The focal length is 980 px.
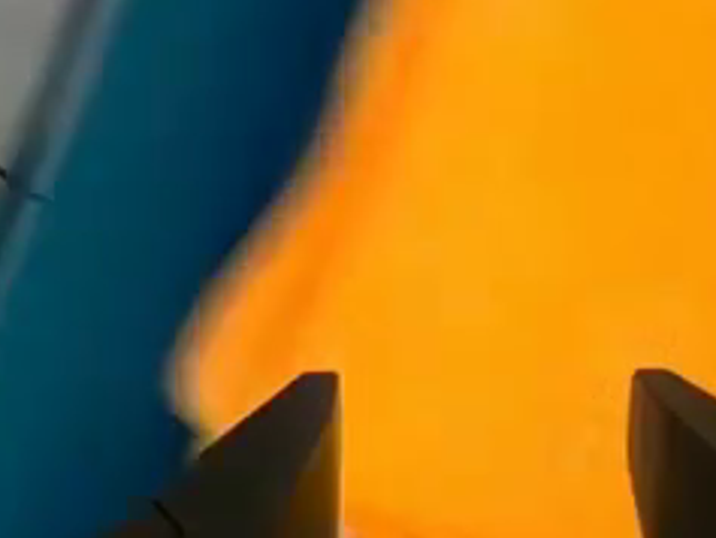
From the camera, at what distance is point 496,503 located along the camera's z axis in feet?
0.53

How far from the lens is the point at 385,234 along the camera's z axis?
0.19m

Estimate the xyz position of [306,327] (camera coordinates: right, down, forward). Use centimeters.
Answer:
(-1.0, 1.2, 19.6)

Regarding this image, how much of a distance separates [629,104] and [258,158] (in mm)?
93

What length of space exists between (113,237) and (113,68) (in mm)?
36

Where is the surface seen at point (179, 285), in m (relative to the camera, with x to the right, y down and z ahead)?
(-0.040, 0.004, 0.222)

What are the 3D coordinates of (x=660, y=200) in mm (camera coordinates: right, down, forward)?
(54, -12, 172)

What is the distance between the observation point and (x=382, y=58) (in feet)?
0.70

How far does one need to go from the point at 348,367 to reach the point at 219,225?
0.06 meters

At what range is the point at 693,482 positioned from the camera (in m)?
0.09

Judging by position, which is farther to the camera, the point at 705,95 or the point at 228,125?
the point at 228,125

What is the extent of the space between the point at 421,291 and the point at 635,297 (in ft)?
0.13

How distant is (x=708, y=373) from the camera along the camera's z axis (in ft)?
0.51

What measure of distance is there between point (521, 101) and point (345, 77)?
7.3cm

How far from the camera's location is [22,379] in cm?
19.4

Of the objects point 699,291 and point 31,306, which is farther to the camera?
point 31,306

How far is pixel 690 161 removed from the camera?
17.3 cm

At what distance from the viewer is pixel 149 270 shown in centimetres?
21.6

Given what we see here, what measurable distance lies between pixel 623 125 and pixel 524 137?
0.02m

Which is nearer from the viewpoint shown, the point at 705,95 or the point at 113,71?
the point at 705,95

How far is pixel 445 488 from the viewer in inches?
6.60
